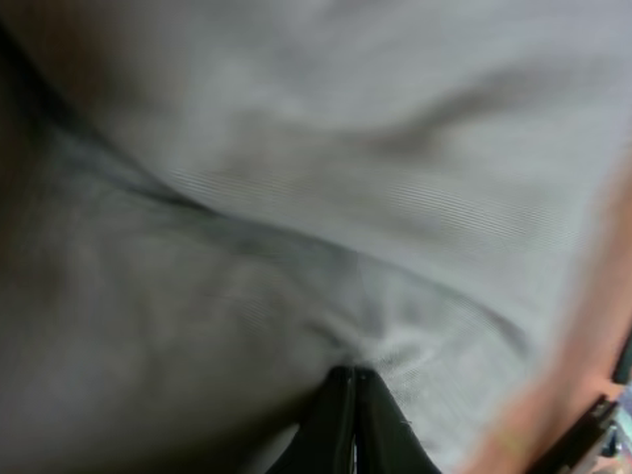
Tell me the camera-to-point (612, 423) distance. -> About 49 cm from the camera.
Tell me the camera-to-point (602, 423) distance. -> About 47 cm from the camera.
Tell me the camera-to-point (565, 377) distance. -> About 36 cm from the camera.
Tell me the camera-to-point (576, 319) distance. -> About 32 cm from the camera.
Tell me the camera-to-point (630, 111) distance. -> About 24 cm from the camera.
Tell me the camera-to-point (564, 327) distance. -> About 31 cm from the camera.
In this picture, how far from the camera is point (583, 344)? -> I'd estimate 36 cm.
